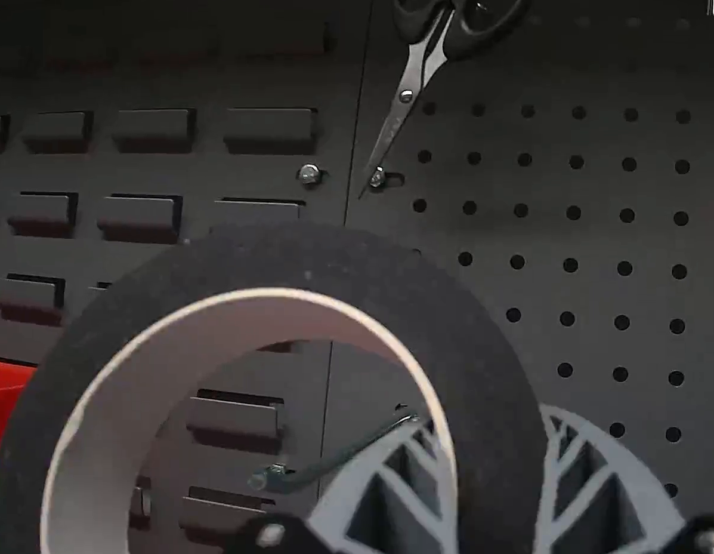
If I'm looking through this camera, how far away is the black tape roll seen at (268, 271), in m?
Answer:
Maybe 0.121 m.
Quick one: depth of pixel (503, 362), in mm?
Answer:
It's 103 mm away.
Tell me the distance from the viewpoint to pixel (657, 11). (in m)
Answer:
0.259 m, roughly.
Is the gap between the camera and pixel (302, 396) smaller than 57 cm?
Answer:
Yes.
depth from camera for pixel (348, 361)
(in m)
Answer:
Pixel (348, 361) sits about 0.292 m away.
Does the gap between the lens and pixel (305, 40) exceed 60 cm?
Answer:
No.
